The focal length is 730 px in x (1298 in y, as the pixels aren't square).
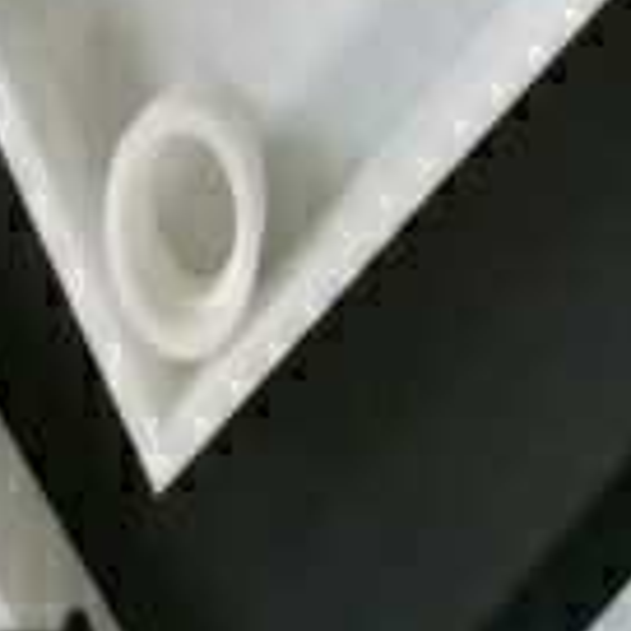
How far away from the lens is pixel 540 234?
0.188m

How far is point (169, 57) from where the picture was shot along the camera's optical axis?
179 mm

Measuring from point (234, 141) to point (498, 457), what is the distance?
0.297 feet

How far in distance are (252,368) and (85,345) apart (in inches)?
2.18

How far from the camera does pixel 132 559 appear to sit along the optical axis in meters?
0.205

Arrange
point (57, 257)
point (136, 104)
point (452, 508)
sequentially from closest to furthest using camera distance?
point (57, 257) < point (136, 104) < point (452, 508)

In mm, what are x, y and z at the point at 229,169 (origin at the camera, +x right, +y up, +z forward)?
(-18, 18, 157)

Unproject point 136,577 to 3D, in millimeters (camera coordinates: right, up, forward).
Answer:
(-49, -41, 206)

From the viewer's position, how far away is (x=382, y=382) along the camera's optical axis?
0.195 metres

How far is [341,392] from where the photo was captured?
196 mm

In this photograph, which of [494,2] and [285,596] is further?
[285,596]

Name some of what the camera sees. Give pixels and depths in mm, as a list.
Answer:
- round socket [187, 206]: 185 mm
- slab [336, 20]: 178 mm

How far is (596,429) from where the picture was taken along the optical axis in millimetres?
198

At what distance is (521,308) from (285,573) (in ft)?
0.251

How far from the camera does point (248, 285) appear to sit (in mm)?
163

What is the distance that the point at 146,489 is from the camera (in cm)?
20.1

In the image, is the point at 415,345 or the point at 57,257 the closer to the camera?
the point at 57,257

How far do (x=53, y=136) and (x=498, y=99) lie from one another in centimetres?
9.8
